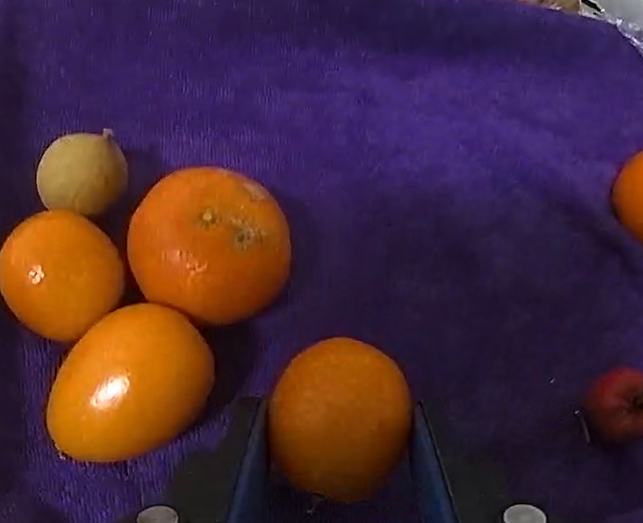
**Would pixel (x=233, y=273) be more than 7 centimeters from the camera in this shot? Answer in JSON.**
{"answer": true}

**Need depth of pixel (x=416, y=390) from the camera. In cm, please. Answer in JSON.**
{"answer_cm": 14.8}

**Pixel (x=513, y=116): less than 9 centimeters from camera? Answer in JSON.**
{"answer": false}

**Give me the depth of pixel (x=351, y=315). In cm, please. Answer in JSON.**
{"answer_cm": 15.7}

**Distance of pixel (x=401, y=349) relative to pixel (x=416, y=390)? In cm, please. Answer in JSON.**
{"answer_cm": 1.2}

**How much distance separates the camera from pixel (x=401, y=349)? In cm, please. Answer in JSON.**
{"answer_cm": 15.4}

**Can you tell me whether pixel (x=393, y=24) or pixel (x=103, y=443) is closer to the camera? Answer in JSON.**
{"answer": "pixel (x=103, y=443)"}

